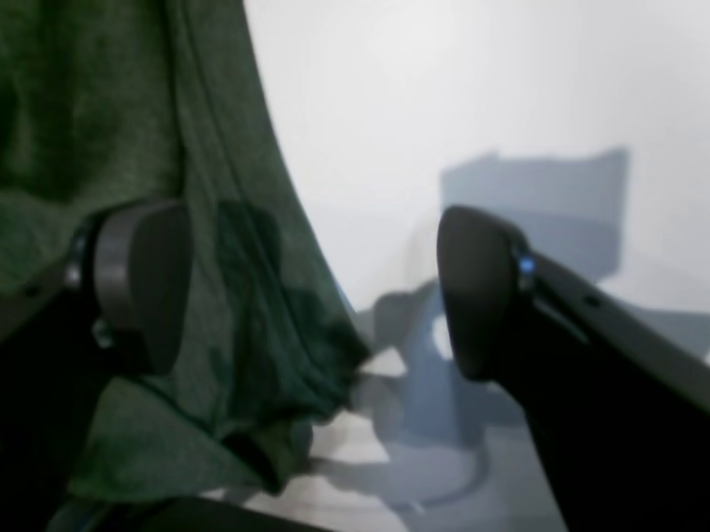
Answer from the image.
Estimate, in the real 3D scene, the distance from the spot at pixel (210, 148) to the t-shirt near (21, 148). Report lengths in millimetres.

Approx. 58 millimetres.

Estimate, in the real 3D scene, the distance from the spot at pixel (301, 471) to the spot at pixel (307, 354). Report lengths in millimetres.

Approx. 68 millimetres.

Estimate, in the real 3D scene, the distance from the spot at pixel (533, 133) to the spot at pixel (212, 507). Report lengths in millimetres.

Approx. 209 millimetres.

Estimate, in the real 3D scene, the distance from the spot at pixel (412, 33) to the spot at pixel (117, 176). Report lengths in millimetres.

Approx. 106 millimetres.

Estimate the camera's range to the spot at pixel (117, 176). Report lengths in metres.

Approx. 0.134 metres.

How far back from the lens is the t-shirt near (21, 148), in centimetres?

Approx. 11.5 centimetres.

